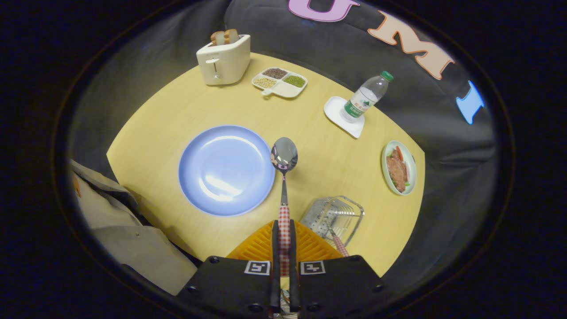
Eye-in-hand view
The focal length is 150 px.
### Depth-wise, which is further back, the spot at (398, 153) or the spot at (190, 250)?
spot at (398, 153)

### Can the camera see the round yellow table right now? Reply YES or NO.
YES

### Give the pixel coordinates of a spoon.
(284, 156)

